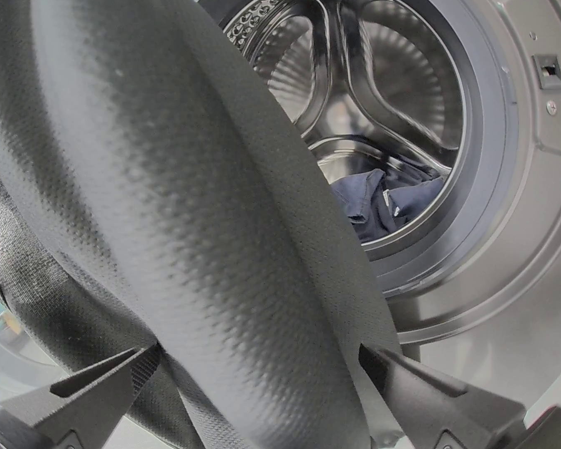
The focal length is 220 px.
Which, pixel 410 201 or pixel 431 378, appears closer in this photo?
pixel 431 378

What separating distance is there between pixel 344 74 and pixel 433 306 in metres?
0.375

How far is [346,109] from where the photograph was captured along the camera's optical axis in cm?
37.0

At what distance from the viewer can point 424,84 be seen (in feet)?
1.028

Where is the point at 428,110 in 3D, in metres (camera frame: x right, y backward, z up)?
(0.272, -0.330, 0.207)

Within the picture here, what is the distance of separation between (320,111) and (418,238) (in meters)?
0.300

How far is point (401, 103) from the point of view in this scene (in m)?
0.341

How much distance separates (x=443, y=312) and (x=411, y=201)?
240 millimetres

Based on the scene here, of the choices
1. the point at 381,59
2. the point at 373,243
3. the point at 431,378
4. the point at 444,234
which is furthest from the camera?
the point at 381,59

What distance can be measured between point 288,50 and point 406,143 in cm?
29.1

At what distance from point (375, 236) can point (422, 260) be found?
0.094 m

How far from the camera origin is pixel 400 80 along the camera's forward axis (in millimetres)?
326

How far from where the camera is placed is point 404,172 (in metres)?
0.395

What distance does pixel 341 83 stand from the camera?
0.346 meters

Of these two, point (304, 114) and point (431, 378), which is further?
point (304, 114)

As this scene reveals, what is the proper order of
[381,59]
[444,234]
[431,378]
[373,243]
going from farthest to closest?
[381,59], [373,243], [444,234], [431,378]

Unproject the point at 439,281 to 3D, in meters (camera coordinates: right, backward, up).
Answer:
(0.129, -0.151, -0.044)

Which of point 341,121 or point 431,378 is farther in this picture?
point 341,121

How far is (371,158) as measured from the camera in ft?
1.363

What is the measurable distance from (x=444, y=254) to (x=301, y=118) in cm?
37.0

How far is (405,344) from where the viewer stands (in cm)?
19.0

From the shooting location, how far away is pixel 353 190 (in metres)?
0.259

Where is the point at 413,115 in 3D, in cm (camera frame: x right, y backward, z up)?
(24.4, -34.2, 19.7)
